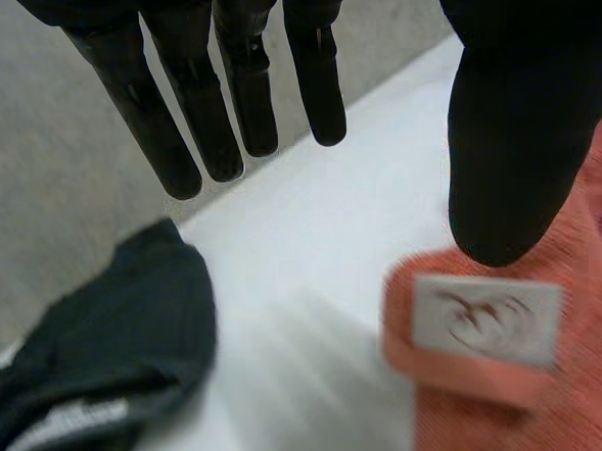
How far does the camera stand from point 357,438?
0.203m

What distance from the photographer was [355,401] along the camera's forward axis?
0.221m

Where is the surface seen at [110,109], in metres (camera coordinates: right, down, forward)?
(-0.291, -0.178, 0.622)

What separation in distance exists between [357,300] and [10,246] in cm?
56.1

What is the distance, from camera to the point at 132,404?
0.831ft

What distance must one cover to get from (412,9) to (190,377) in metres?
0.843

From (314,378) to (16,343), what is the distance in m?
0.585

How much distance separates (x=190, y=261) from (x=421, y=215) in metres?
0.267

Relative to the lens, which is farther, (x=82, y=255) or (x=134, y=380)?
(x=82, y=255)

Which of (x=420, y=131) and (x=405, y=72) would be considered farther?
(x=405, y=72)

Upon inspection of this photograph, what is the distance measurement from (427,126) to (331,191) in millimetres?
148

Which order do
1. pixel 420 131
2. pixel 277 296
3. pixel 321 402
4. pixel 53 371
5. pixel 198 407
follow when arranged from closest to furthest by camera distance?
pixel 321 402
pixel 198 407
pixel 277 296
pixel 53 371
pixel 420 131

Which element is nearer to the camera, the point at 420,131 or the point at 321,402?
the point at 321,402

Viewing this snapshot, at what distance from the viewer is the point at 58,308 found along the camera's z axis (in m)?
0.572

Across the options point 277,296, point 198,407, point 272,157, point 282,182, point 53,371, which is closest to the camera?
point 198,407

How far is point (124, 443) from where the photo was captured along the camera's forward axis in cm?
27.1

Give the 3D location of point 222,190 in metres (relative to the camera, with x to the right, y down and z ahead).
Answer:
(-0.140, -0.063, 0.723)

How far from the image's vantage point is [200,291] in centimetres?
40.3

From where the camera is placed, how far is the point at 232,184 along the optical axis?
0.728m

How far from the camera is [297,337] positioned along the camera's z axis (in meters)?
0.289

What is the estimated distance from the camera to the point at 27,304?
24.44 inches

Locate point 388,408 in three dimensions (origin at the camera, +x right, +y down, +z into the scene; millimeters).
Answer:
(46, 97, 208)
